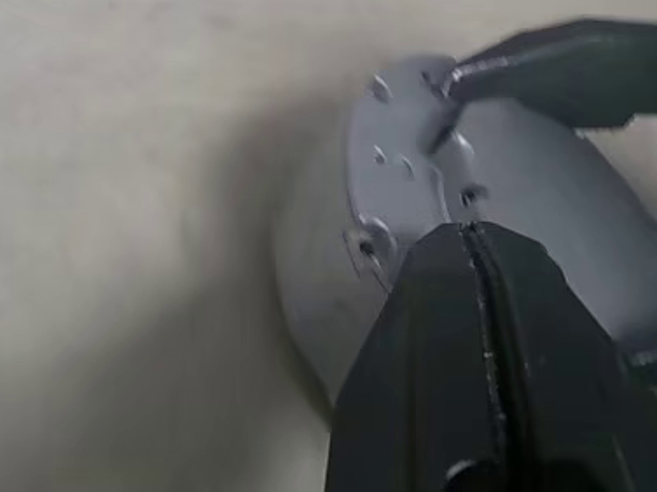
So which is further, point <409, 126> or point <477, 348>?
Point <409, 126>
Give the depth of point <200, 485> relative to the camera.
10 centimeters
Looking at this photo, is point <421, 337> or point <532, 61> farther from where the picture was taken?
Point <532, 61>
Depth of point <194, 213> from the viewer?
12 centimeters
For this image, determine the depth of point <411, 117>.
11 centimeters
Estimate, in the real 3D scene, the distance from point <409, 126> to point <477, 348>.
5 centimeters
